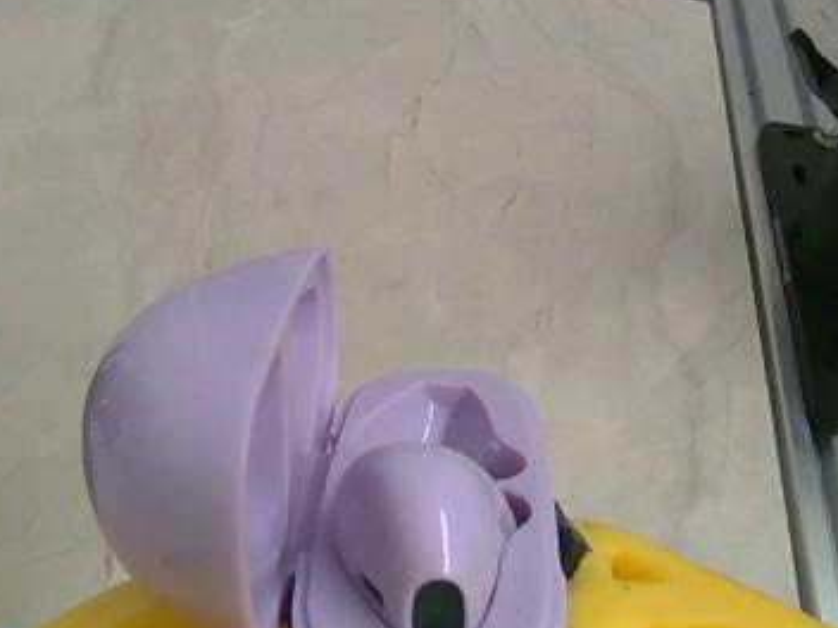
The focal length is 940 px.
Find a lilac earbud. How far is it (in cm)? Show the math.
Pixel: (422, 526)
Endpoints: (388, 621), (446, 447)
Span in pixels = √((446 − 388)² + (621 − 447)²) = 183 px
Physical span ≈ 1.3 cm
Depth = focal length × physical span ÷ span in pixels = 940 × 1.3 ÷ 183 = 6.7 cm
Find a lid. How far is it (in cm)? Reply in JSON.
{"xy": [210, 400], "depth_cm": 6.4}
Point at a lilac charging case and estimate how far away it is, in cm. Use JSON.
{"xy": [220, 453], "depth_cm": 6.2}
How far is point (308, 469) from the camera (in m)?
0.081
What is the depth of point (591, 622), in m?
0.070
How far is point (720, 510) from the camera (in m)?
0.345
